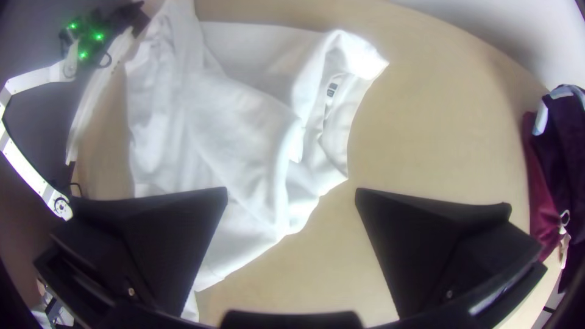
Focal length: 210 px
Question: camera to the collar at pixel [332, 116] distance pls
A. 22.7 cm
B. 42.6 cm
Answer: A.

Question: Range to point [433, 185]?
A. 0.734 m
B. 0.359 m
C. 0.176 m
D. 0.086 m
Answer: C.

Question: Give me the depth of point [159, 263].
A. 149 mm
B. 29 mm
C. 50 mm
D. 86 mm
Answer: C.

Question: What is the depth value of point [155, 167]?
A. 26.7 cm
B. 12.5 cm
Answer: A.

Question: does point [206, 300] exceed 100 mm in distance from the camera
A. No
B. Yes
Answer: B.

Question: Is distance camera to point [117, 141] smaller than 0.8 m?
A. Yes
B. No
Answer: A.

